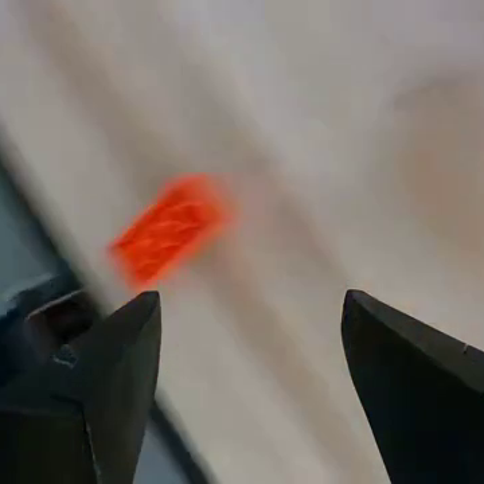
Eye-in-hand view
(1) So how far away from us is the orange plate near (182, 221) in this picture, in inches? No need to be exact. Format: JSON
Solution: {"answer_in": 9}
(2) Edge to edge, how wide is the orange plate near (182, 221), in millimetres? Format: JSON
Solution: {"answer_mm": 33}
